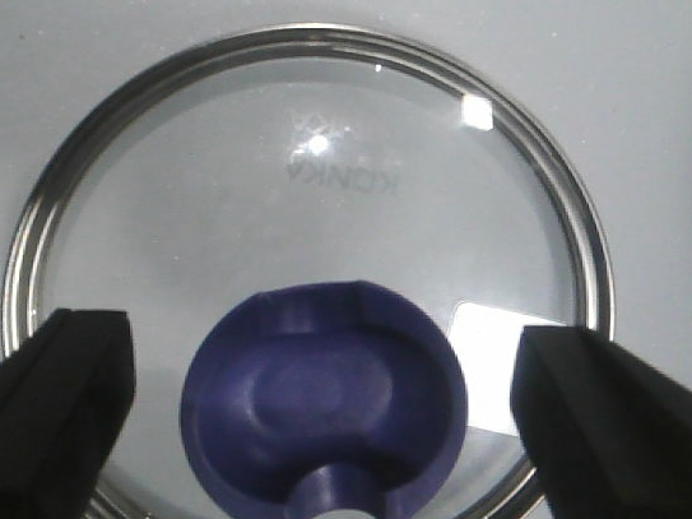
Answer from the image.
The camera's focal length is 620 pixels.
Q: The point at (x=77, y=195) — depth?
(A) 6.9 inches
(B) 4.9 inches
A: (A) 6.9 inches
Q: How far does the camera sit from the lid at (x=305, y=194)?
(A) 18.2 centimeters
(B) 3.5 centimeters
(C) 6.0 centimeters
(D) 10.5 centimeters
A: (A) 18.2 centimeters
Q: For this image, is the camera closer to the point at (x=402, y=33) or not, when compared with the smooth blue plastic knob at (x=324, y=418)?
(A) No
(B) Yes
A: (A) No
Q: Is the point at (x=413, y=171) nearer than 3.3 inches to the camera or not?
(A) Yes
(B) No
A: (B) No
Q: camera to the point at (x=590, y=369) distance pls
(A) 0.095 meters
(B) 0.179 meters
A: (A) 0.095 meters
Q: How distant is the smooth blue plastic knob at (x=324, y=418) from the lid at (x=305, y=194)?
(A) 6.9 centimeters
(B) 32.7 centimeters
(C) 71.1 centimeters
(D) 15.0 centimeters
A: (A) 6.9 centimeters
